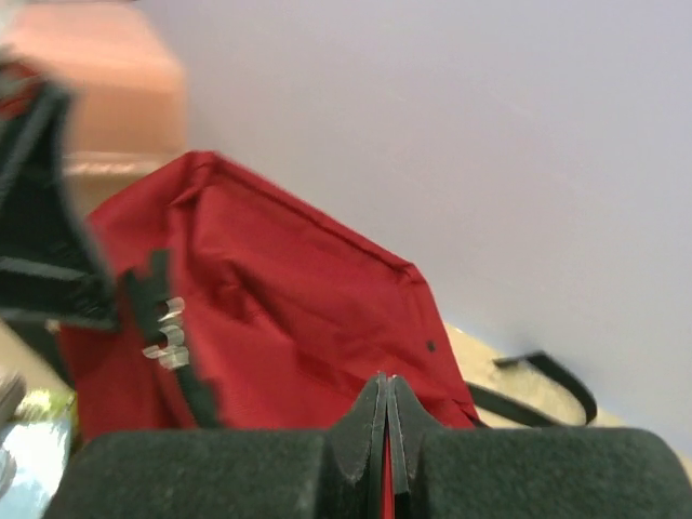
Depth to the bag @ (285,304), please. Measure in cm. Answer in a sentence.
Along the camera's viewing axis, the bag @ (285,304) is 32.0 cm out.
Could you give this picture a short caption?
Red fabric bag beside a pale wall
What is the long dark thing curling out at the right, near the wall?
It looks like a black strap lying in a loop.
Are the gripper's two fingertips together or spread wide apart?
Nearly together, with a narrow gap
